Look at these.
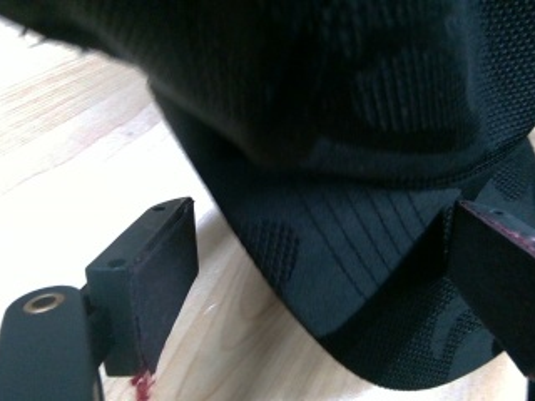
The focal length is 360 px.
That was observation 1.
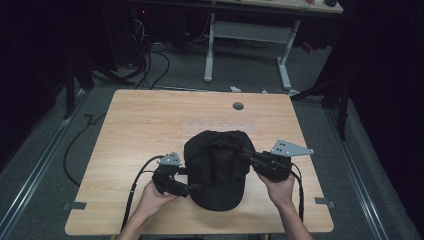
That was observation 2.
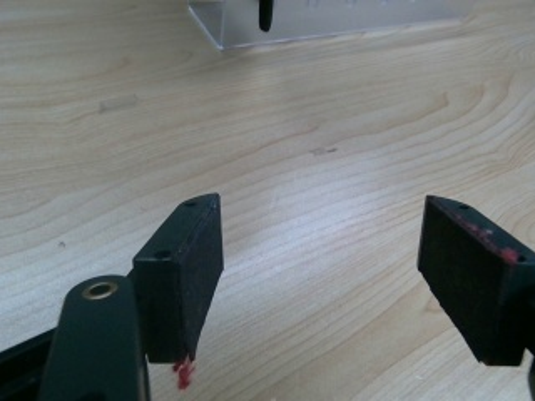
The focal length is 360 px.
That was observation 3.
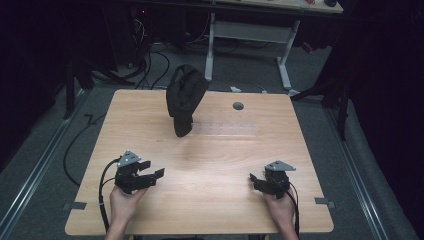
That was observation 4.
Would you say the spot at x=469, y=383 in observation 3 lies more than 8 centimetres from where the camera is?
Yes.

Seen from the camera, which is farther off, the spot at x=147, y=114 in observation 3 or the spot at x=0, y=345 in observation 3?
That would be the spot at x=147, y=114 in observation 3.

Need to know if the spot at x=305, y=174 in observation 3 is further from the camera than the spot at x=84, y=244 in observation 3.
Yes.

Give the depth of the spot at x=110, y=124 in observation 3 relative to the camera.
Roughly 20.8 centimetres from the viewpoint.

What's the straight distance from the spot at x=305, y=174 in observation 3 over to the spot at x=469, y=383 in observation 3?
Around 13.4 centimetres, point to point.

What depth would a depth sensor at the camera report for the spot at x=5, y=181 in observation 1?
About 16.3 centimetres.

